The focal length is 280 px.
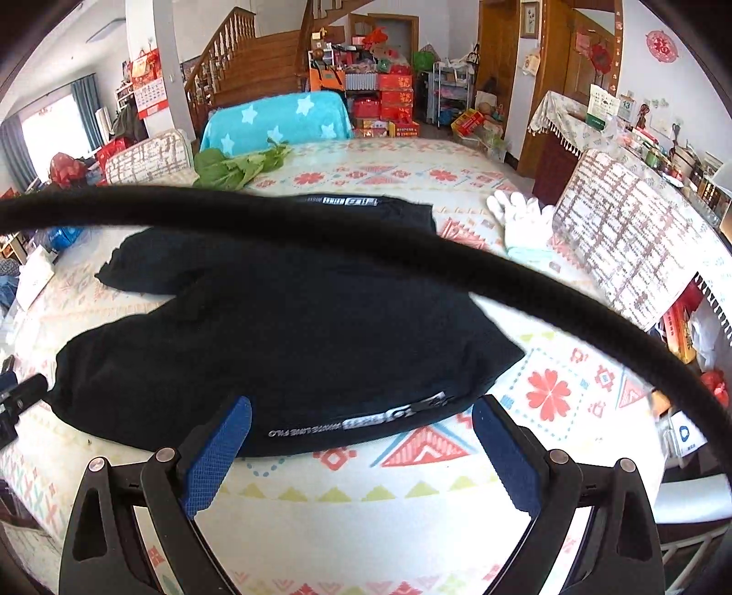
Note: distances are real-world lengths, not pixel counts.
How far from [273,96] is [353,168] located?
3.067 metres

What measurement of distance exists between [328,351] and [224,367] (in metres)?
0.098

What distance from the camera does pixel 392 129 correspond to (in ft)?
7.168

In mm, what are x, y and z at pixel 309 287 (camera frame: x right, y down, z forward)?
(-53, -29, 289)

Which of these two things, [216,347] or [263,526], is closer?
[263,526]

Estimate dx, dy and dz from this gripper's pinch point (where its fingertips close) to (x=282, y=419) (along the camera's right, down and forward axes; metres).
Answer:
(-0.064, 0.048, 0.081)

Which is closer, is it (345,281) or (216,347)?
(216,347)

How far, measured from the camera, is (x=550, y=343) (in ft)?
0.814

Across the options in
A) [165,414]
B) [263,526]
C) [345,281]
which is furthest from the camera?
[345,281]

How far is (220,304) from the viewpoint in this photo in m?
0.275

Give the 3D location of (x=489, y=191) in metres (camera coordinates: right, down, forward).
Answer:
(0.238, -0.231, 0.449)

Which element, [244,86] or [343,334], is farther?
[244,86]

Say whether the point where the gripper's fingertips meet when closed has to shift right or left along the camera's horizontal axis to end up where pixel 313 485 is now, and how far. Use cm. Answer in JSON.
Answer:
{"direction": "left", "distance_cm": 3.7}

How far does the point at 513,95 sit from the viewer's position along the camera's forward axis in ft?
6.395

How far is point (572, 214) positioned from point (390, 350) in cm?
68.0

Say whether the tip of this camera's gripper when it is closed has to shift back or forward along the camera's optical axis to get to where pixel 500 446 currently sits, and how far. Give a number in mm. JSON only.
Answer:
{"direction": "back", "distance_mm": 47}

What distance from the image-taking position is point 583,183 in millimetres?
491

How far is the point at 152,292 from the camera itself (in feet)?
1.011

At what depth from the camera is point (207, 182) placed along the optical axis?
0.465m

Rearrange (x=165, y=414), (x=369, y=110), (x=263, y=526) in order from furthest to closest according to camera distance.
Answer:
(x=369, y=110)
(x=165, y=414)
(x=263, y=526)

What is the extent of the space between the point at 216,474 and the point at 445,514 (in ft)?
0.561

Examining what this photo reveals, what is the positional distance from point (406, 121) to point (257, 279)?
2.663 meters

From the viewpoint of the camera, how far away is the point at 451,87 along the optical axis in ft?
8.592

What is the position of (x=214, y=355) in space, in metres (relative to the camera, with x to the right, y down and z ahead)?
(-0.139, 0.038, 0.241)

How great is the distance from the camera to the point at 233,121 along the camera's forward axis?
0.631 m

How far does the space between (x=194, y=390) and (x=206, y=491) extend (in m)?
0.190

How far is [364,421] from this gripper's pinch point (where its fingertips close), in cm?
9.3
